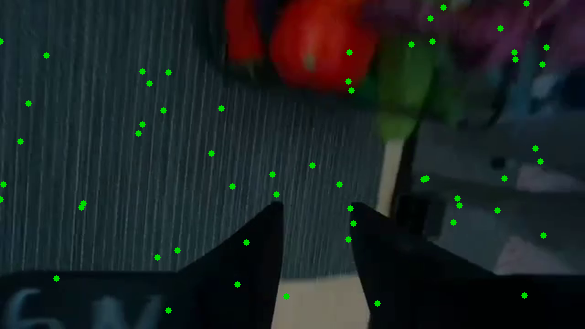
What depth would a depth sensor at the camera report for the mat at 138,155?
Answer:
around 24 centimeters
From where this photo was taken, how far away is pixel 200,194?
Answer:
around 26 centimeters
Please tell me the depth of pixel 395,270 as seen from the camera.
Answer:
around 7 centimeters
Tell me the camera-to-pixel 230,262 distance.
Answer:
around 6 centimeters
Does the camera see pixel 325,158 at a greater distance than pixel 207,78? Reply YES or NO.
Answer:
YES
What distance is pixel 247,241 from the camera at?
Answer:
around 7 centimeters
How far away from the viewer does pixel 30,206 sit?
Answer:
around 21 centimeters
